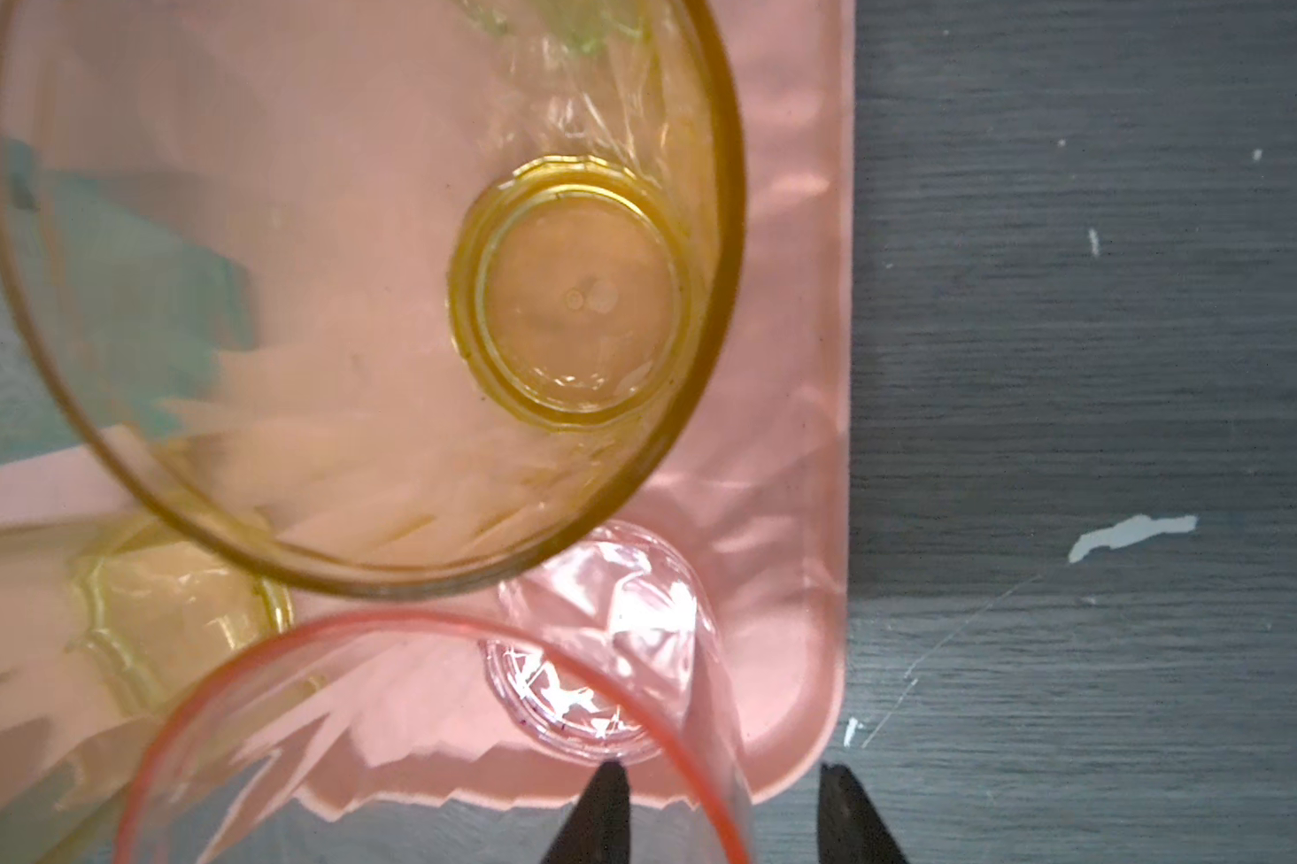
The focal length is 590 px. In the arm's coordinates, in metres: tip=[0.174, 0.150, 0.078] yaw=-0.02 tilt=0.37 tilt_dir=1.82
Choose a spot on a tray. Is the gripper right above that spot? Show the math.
Tray: at (797, 379)
Spot straight below the gripper: (745, 620)
Gap right in the image ≈ 0.013 m
Gap up in the image ≈ 0.061 m
Image right, in the arm's axes = (cos(yaw), sin(yaw)) = (cos(-0.02), sin(-0.02)) = (1.000, -0.020)
Image up, in the arm's axes = (-sin(yaw), cos(yaw)) = (0.020, 1.000)
Move = gap right · image right + gap up · image up = 0.013 · (1.000, -0.020) + 0.061 · (0.020, 1.000) = (0.014, 0.061) m
Target = tip + move = (0.174, 0.150) + (0.014, 0.061) = (0.188, 0.211) m
Length of the move = √(0.014² + 0.061²) = 0.063 m
Lined up (within 0.02 m)? 0.063 ≥ 0.02, so no
